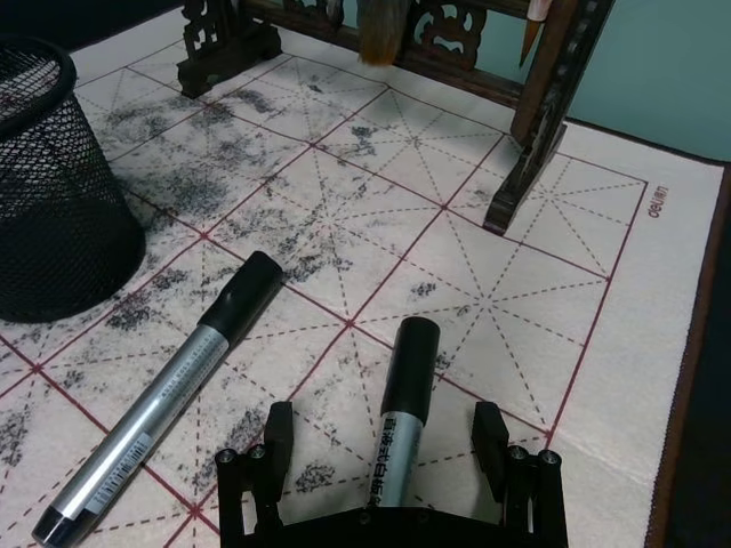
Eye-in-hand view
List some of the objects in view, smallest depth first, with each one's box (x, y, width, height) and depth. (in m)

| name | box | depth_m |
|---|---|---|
| silver black marker pen | [32, 251, 251, 297] | 0.158 |
| silver black marker pen | [369, 317, 71, 190] | 0.178 |
| black mesh pen holder | [0, 34, 145, 288] | 0.197 |
| calligraphy brush | [358, 0, 53, 65] | 0.246 |
| dark wooden brush stand | [179, 0, 434, 234] | 0.267 |
| white felt calligraphy mat | [0, 14, 721, 534] | 0.281 |

